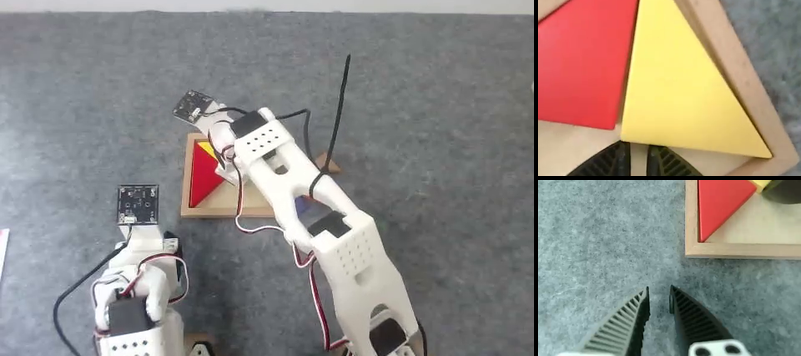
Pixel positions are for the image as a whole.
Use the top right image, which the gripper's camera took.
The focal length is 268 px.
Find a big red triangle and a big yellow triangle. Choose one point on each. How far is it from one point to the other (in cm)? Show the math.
Big red triangle: at (562, 70), depth ≈ 10.2 cm
Big yellow triangle: at (680, 100), depth ≈ 11.0 cm
Gap across the image ≈ 4.7 cm
Depth gap = 11.0 - 10.2 = 0.8 cm
Straight-line distance = √(gap across the image² + depth gap²) = √(4.7² + 0.8²) = 4.8 cm
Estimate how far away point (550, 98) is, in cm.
10.4
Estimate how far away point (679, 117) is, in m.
0.111
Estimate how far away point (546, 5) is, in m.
0.097
